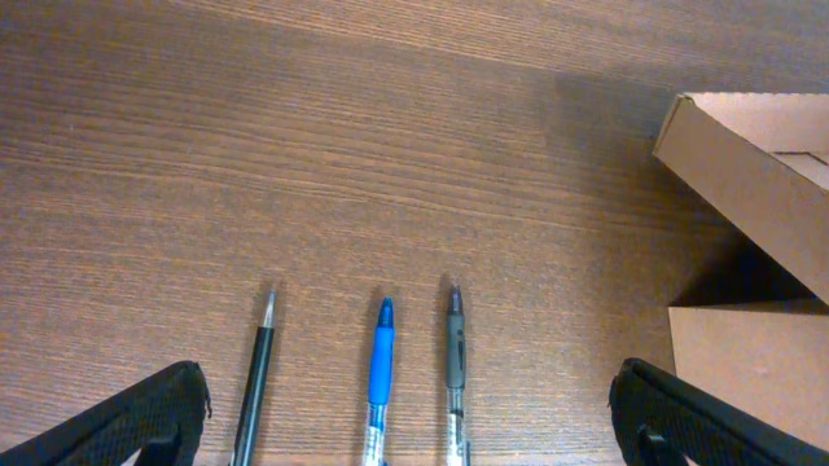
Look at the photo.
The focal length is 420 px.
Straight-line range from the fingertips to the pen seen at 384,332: 0.14 m.
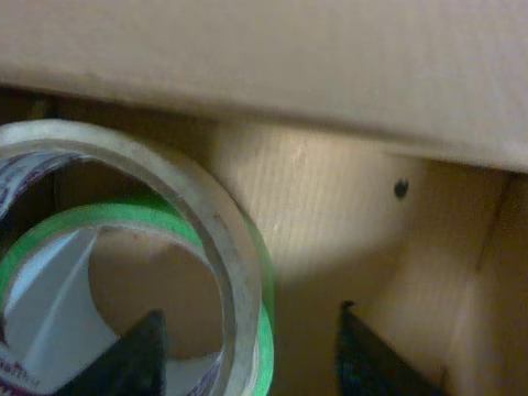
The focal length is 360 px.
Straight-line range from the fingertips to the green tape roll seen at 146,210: 0.05 m.
